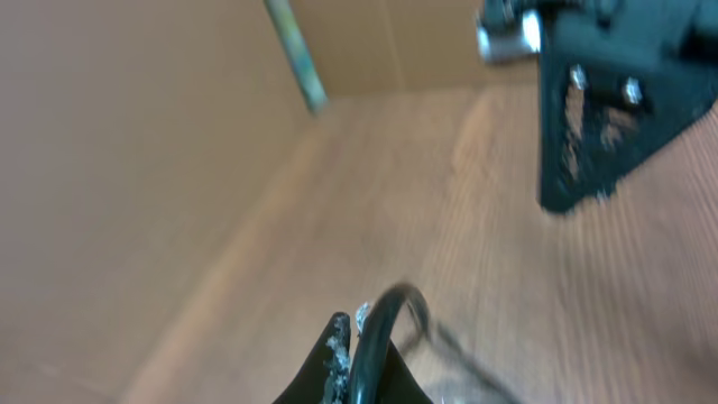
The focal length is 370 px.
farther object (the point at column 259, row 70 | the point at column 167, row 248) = the point at column 259, row 70
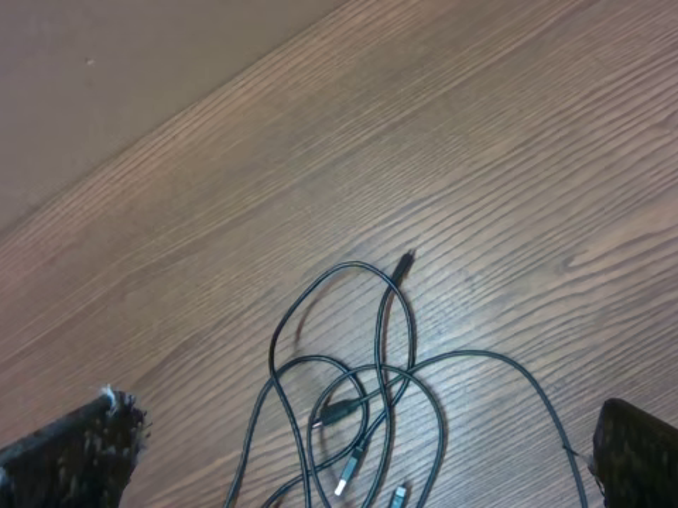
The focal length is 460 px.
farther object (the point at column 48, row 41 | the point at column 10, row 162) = the point at column 10, row 162
